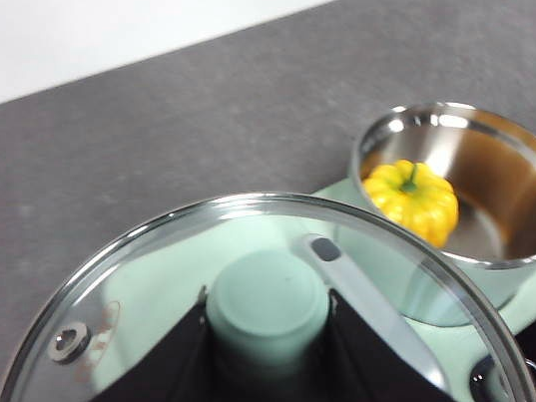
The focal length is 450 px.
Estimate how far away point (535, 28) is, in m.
0.712
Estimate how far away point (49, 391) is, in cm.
13.5
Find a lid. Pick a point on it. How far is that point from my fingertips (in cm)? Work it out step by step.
Where the fingertips would meet: at (272, 307), depth ≈ 12.3 cm
Lid: at (236, 288), depth ≈ 10.2 cm
Ahead = object depth - fingertip depth = 10.2 - 12.3 = -2.1 cm
Right of the fingertips ≈ -0.8 cm
Down from the fingertips ≈ -0.9 cm
Straight-line distance = √(ahead² + right² + down²) = √((-2.1)² + (-0.8)² + (-0.9)²) = 2.4 cm
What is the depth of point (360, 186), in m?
0.317
